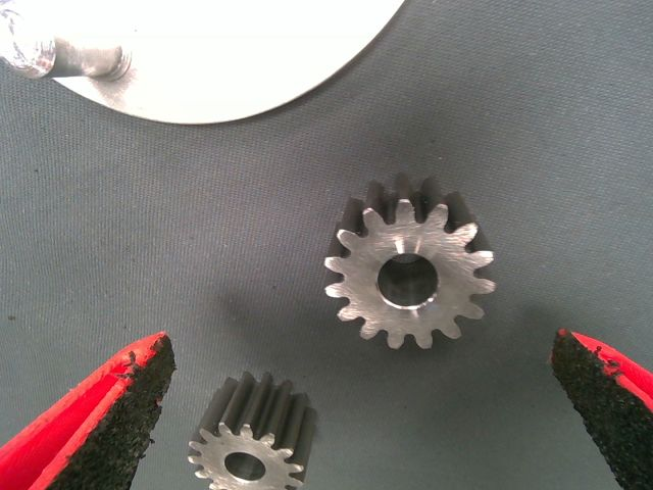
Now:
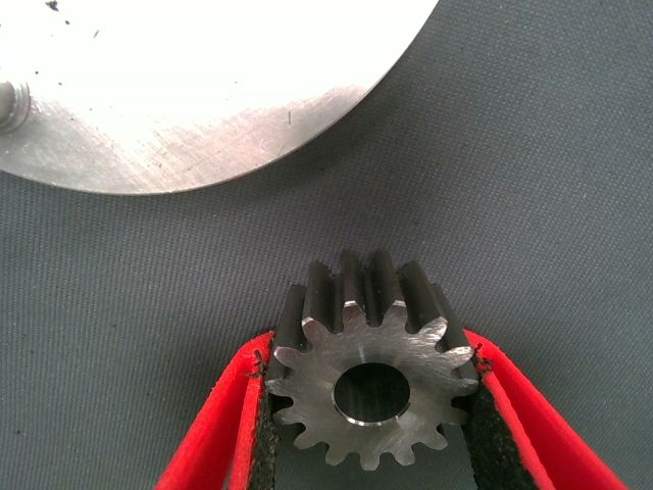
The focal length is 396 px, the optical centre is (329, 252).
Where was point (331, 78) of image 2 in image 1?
[353, 15]
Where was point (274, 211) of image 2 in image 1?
[314, 136]
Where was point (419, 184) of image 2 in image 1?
[434, 105]
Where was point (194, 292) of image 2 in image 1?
[252, 207]
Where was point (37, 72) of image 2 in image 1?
[135, 30]
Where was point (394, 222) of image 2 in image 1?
[413, 140]
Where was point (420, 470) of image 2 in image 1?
[446, 369]
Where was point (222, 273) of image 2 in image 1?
[274, 190]
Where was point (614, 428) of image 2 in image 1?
[628, 334]
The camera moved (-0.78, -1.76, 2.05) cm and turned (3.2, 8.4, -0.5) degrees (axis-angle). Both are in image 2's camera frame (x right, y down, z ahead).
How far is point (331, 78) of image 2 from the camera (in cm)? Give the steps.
Same point in image 1: (353, 15)
Lens distortion: small
With the camera's turn undone = (353, 15) rotated by (-3.2, -8.4, 0.5) degrees = (297, 44)
Parallax in x = 297 - 331 = -34 px
Pixels from centre = 297 - 329 = -32 px
Depth = (focal length * move right - pixels from centre * move ahead) / parallax = (396 * (-0.78) - (-32) * 2.05) / (-34) = (-308.88 - (-65.6)) / (-34) = -243.28 / (-34) = 7.2 cm
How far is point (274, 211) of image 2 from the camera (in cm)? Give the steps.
Same point in image 1: (314, 136)
Lens distortion: small
With the camera's turn undone = (314, 136) rotated by (-3.2, -8.4, 0.5) degrees = (257, 158)
Parallax in y = 158 - 211 = -53 px
Pixels from centre = 158 - 252 = -94 px
Depth = (focal length * move down - pixels from centre * move ahead) / parallax = (396 * (-1.76) - (-94) * 2.05) / (-53) = (-696.96 - (-192.7)) / (-53) = -504.26 / (-53) = 9.5 cm
